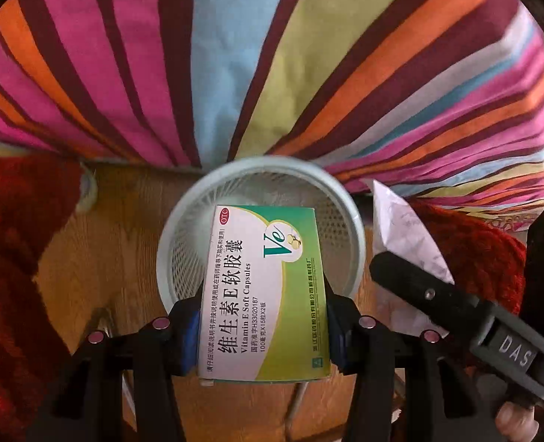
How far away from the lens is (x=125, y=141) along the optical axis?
0.168m

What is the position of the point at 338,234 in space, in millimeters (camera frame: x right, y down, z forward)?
(92, 19, 306)

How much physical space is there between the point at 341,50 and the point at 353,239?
241 millimetres

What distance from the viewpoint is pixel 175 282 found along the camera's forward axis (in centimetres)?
23.2

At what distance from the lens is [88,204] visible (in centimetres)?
35.0

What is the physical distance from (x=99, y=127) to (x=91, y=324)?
1.158 ft

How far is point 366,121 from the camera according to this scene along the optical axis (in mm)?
134

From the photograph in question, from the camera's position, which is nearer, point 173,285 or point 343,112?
point 343,112

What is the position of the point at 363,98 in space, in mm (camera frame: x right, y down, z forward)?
(54, -71, 112)

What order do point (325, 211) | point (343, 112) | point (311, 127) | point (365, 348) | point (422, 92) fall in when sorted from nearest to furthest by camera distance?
point (365, 348) < point (422, 92) < point (343, 112) < point (311, 127) < point (325, 211)

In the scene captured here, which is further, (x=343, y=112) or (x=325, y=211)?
(x=325, y=211)

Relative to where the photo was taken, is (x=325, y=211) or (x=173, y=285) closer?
(x=173, y=285)

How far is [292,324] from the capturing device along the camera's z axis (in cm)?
8.3

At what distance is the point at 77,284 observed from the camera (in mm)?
351

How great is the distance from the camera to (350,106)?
0.121 metres

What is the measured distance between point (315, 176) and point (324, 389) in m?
0.684

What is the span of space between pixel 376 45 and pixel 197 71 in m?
0.086

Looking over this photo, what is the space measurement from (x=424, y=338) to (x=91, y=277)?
21.22 inches

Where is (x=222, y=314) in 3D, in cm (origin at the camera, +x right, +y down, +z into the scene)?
(-1.9, 3.7, 8.4)

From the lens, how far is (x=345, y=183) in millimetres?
340

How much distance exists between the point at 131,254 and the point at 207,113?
0.383m

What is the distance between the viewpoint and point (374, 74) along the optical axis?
90 mm

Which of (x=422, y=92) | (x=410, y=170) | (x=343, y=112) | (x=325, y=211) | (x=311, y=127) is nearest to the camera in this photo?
(x=422, y=92)
